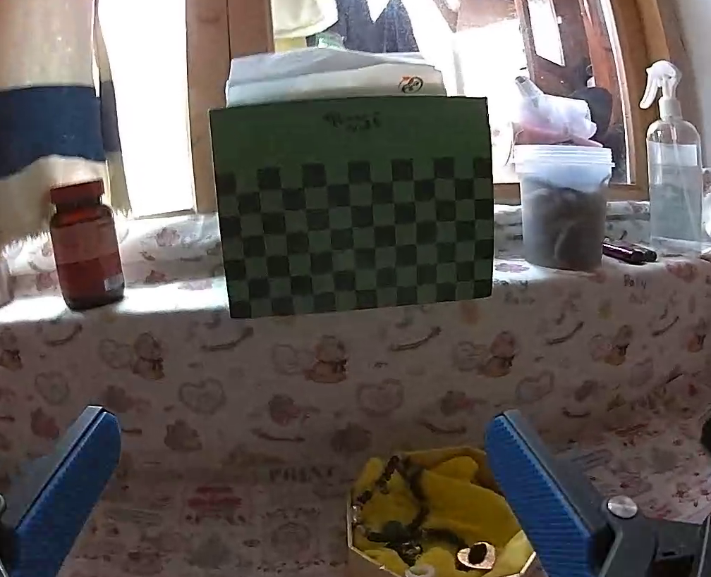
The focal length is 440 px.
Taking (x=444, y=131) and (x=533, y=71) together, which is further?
(x=533, y=71)

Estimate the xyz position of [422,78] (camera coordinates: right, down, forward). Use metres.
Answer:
(0.051, -0.146, 0.277)

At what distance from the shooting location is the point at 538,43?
3.144 ft

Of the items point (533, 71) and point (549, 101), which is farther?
point (533, 71)

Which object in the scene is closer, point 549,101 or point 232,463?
point 232,463

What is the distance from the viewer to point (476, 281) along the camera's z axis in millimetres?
282

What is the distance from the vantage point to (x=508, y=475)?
0.094 meters

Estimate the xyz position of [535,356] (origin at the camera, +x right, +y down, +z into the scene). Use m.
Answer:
(0.148, 0.055, 0.330)

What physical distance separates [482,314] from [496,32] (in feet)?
3.266

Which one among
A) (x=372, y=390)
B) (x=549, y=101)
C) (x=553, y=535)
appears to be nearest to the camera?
(x=553, y=535)

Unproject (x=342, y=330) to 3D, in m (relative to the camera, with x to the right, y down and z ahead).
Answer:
(-0.009, 0.030, 0.302)

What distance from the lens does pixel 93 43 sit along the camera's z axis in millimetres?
258

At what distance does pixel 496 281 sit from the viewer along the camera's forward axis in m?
0.320

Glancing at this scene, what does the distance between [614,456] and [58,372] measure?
1.502 ft

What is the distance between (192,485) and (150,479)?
3.9 cm

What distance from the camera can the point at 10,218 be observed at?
238 mm

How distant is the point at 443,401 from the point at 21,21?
0.429 m

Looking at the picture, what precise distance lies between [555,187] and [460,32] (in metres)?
0.893

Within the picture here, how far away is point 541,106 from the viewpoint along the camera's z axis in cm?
49.6

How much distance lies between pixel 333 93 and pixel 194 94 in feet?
0.701

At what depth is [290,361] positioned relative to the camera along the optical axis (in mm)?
304

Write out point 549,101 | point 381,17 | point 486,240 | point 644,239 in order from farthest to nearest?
point 381,17
point 549,101
point 644,239
point 486,240

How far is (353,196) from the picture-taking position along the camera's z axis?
0.255 m
